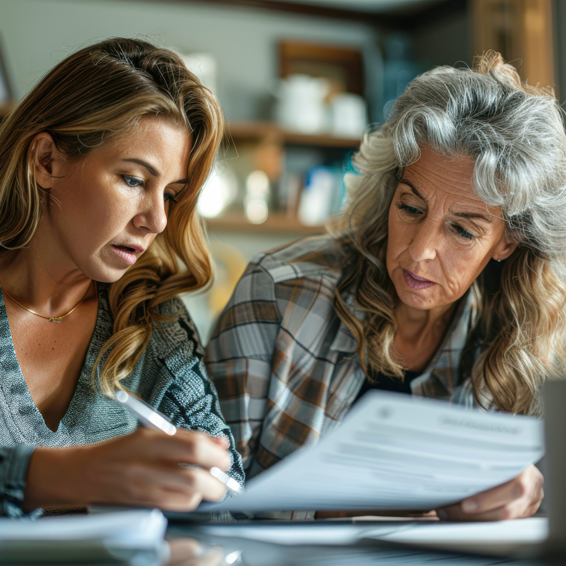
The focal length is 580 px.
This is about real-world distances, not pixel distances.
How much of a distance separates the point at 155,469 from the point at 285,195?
2.84 metres

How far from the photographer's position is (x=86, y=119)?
2.91ft

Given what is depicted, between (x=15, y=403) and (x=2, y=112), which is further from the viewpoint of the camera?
(x=2, y=112)

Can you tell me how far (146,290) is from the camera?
1.05m

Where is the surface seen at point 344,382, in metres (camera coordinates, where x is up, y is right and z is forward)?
(-0.19, 0.12, 1.11)

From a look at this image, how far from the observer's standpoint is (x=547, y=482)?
1.78ft

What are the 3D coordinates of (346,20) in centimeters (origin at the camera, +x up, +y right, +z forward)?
(160, 38, 352)

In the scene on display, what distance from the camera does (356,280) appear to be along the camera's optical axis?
1172 mm

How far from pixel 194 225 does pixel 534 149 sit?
0.61 metres

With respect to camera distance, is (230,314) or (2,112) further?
(2,112)

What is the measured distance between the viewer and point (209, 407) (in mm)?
943

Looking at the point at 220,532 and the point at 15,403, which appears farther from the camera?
the point at 15,403

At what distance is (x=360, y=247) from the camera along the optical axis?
1179mm

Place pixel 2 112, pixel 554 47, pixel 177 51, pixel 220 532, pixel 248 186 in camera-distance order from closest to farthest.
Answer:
1. pixel 220 532
2. pixel 177 51
3. pixel 554 47
4. pixel 2 112
5. pixel 248 186

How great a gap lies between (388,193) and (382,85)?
252 centimetres

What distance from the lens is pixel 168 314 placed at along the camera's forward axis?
106 centimetres

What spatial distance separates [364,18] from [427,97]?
2.84m

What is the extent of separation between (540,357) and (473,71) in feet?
1.83

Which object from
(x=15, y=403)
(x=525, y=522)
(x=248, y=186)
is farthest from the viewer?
(x=248, y=186)

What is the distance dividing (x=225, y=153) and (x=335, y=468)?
2.50ft

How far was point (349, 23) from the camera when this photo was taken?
3545 mm

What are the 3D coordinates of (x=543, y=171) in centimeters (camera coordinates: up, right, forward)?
(19, 45, 100)

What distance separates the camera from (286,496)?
61 cm
